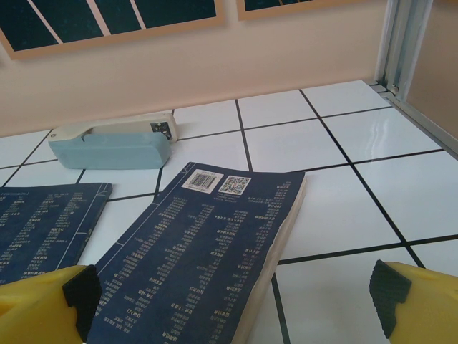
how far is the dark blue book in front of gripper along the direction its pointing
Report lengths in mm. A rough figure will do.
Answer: The remaining forward travel before the fingers are even with the dark blue book is 98 mm.
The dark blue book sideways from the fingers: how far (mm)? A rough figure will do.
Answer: The left/right gap between the gripper fingers and the dark blue book measures 19 mm to the left.
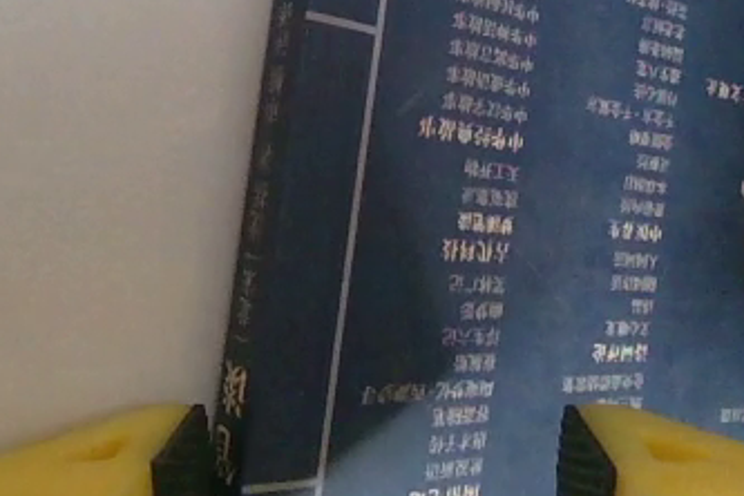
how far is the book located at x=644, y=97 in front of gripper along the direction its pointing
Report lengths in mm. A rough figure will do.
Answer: The remaining forward travel before the fingers are even with the book located at x=644, y=97 is 40 mm.
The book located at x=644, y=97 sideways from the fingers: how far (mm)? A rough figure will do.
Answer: The left/right gap between the gripper fingers and the book located at x=644, y=97 measures 35 mm to the right.
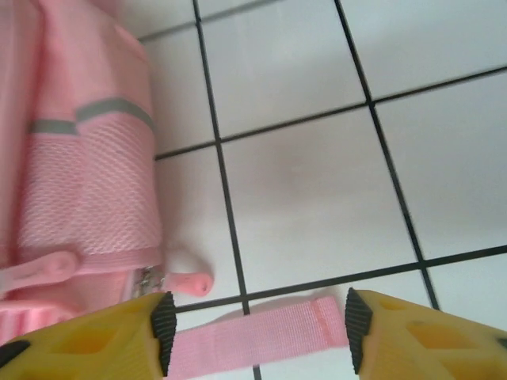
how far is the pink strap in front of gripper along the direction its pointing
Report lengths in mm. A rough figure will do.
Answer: The remaining forward travel before the fingers are even with the pink strap is 52 mm.
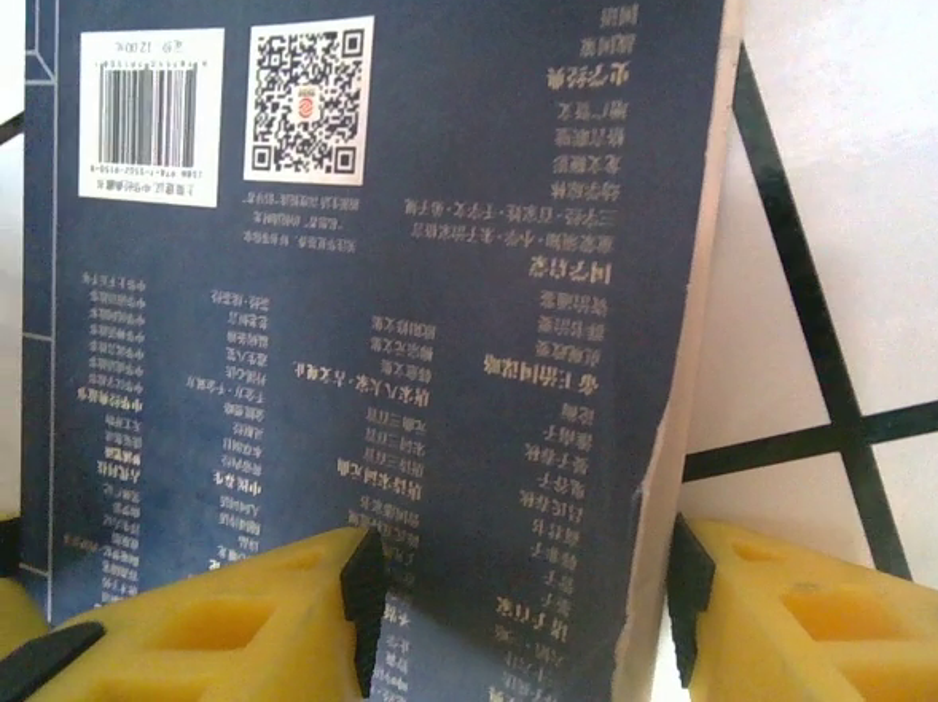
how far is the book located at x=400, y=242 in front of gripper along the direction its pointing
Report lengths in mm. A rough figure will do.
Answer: The remaining forward travel before the fingers are even with the book located at x=400, y=242 is 21 mm.
